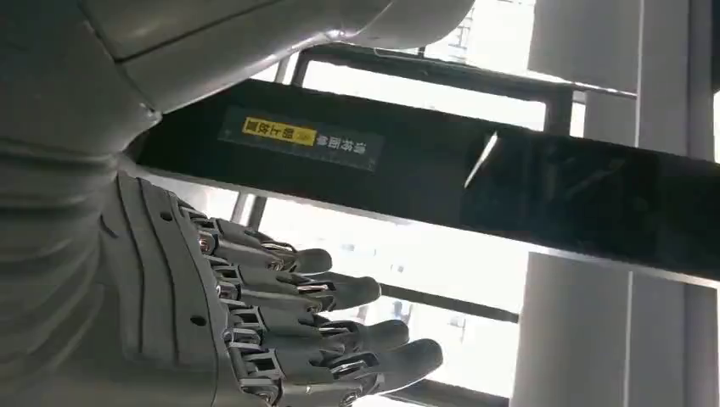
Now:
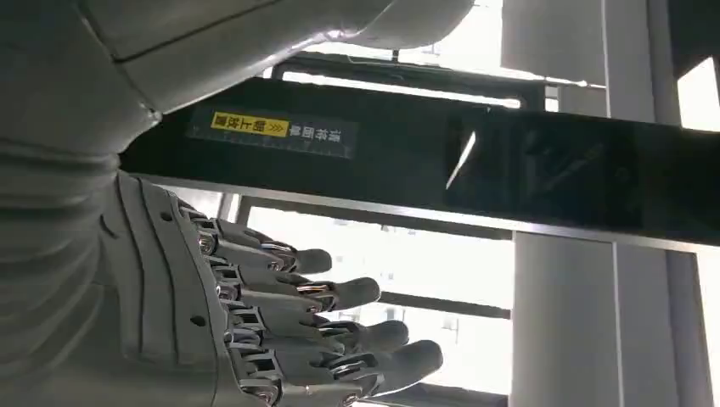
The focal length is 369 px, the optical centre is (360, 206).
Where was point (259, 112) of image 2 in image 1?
[289, 120]
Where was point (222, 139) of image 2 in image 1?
[252, 144]
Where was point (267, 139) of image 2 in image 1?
[295, 147]
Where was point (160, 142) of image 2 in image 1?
[193, 143]
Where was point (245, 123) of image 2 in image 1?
[275, 130]
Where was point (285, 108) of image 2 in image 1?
[314, 118]
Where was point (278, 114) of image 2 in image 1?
[306, 122]
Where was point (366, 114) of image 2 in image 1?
[391, 128]
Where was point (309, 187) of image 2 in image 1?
[332, 196]
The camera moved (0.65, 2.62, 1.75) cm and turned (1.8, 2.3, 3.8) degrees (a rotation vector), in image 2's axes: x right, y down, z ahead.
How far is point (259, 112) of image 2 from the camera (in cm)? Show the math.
In image 1: (289, 120)
Lens distortion: small
With the camera's turn undone = (289, 120) rotated by (-1.8, -2.3, -3.8) degrees = (269, 137)
Parallax in y = 137 − 112 = 25 px
Pixels from centre = 137 − 206 = -69 px
Depth = (focal length × move down − pixels from centre × move ahead) ÷ parallax = (369 × 2.62 − (-69) × 1.75) ÷ 25 = (966.78 − (-120.75)) ÷ 25 = 1087.53 ÷ 25 = 43.5 cm
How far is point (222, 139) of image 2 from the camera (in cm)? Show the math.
In image 1: (252, 144)
Lens distortion: small
With the camera's turn undone = (252, 144) rotated by (-1.8, -2.3, -3.8) degrees = (233, 163)
Parallax in y = 163 − 139 = 24 px
Pixels from centre = 163 − 206 = -43 px
Depth = (focal length × move down − pixels from centre × move ahead) ÷ parallax = (369 × 2.62 − (-43) × 1.75) ÷ 24 = (966.78 − (-75.25)) ÷ 24 = 1042.03 ÷ 24 = 43.4 cm
